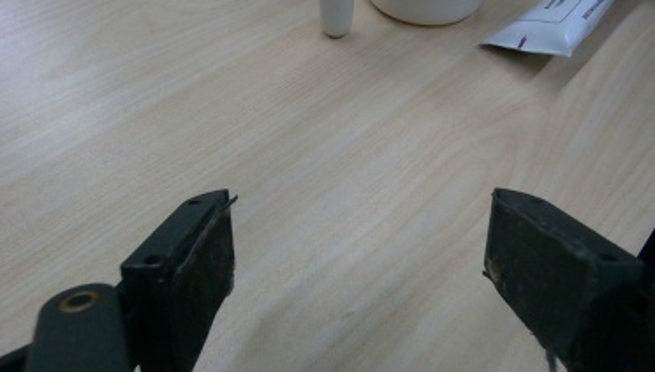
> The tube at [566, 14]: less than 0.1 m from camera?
No
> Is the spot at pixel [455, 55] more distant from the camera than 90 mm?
Yes
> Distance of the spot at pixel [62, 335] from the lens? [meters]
Approximately 0.057 m
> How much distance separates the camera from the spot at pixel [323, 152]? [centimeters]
Approximately 16.5 cm
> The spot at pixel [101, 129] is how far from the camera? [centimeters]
Approximately 17.0 cm
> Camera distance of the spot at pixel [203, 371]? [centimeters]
Approximately 11.5 cm
